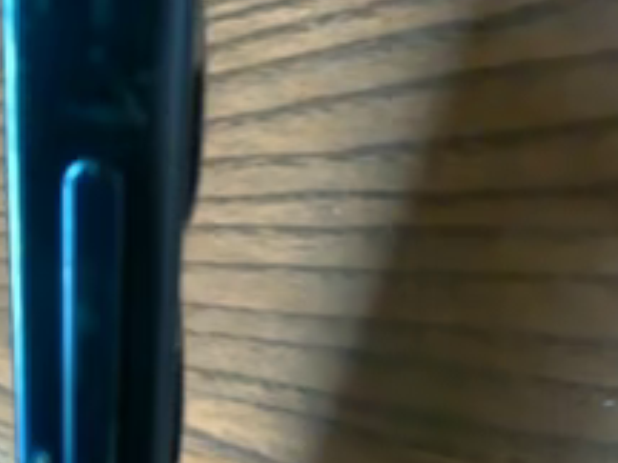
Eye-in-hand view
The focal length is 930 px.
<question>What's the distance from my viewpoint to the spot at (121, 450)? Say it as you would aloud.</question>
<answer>Six centimetres</answer>
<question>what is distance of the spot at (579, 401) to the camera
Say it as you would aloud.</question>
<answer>Fifteen centimetres</answer>
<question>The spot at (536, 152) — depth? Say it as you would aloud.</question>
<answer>Sixteen centimetres</answer>
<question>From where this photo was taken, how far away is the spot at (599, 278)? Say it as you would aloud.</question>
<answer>Fifteen centimetres</answer>
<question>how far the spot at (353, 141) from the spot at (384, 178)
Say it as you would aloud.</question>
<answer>One centimetre</answer>
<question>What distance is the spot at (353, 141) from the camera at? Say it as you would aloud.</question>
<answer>Eighteen centimetres</answer>
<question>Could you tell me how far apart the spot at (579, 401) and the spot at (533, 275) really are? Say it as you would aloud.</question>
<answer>Two centimetres</answer>
